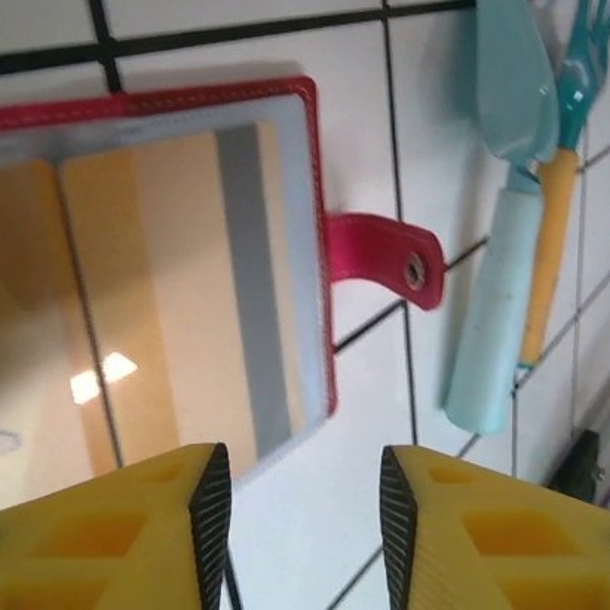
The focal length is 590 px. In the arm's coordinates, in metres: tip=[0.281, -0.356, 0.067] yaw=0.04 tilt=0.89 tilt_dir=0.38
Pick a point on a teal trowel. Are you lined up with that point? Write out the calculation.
Teal trowel: at (508, 76)
Spot straight below the gripper: (135, 390)
Gap right in the image ~ 0.147 m
Gap up in the image ~ 0.074 m
Image right, in the arm's axes = (cos(yaw), sin(yaw)) = (cos(0.04), sin(0.04)) = (0.999, 0.040)
Image up, in the arm's axes = (-sin(yaw), cos(yaw)) = (-0.040, 0.999)
Move = gap right * image right + gap up * image up = 0.147 * (0.999, 0.040) + 0.074 * (-0.040, 0.999) = (0.144, 0.080) m
New position = tip + move = (0.281, -0.356) + (0.144, 0.080) = (0.425, -0.276) m
Length of the move = sqrt(0.144**2 + 0.080**2) = 0.165 m
Lined up (within 0.02 m)? 0.165 >= 0.02, so no
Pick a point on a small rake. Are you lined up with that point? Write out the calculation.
Small rake: at (551, 239)
Spot straight below the gripper: (135, 390)
Gap right in the image ~ 0.203 m
Gap up in the image ~ 0.008 m
Image right, in the arm's axes = (cos(yaw), sin(yaw)) = (cos(0.04), sin(0.04)) = (0.999, 0.040)
Image up, in the arm's axes = (-sin(yaw), cos(yaw)) = (-0.040, 0.999)
Move = gap right * image right + gap up * image up = 0.203 * (0.999, 0.040) + 0.008 * (-0.040, 0.999) = (0.202, 0.016) m
New position = tip + move = (0.281, -0.356) + (0.202, 0.016) = (0.483, -0.340) m
Length of the move = sqrt(0.202**2 + 0.016**2) = 0.203 m
Lined up (within 0.02 m)? 0.203 >= 0.02, so no
